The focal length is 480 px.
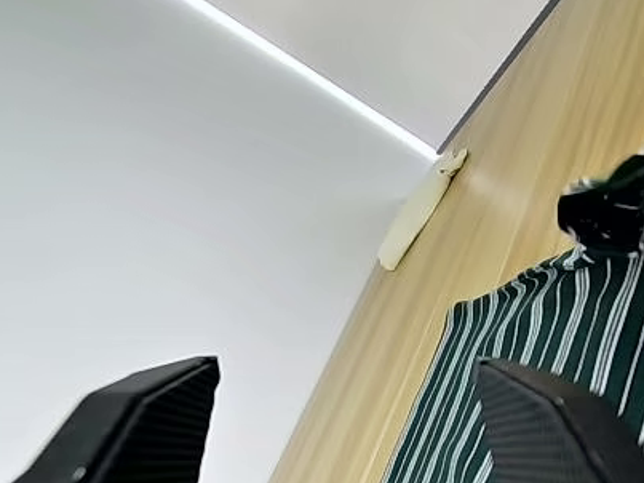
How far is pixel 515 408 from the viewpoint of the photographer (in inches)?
3.11

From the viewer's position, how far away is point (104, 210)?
79.4 centimetres

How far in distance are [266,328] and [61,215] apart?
357mm

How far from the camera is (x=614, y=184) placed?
22.7 cm

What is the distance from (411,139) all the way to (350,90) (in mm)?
164

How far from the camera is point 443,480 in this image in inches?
11.80

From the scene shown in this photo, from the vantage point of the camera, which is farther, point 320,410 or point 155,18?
point 155,18

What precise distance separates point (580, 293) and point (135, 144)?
778 millimetres

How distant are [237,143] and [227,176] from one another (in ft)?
0.249

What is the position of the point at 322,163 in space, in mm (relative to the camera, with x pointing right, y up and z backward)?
(1, 148, -974)

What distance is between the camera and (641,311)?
21.3 centimetres

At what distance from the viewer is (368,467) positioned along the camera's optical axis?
1.395 ft

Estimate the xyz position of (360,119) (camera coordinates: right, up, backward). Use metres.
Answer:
(0.081, 0.252, -1.062)

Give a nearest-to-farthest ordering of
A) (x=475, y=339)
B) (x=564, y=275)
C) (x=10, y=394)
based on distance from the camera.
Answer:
(x=564, y=275) → (x=475, y=339) → (x=10, y=394)

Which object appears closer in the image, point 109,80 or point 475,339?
point 475,339

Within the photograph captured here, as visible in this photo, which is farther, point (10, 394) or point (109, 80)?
point (109, 80)

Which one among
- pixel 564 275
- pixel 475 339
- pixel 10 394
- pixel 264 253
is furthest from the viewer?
pixel 264 253

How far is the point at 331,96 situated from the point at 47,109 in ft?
1.720

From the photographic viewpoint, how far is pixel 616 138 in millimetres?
350

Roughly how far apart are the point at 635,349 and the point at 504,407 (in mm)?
159

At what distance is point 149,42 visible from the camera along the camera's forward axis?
0.966m

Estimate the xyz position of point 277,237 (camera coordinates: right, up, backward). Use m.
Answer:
(-0.079, 0.005, -0.871)

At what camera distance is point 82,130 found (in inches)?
33.22
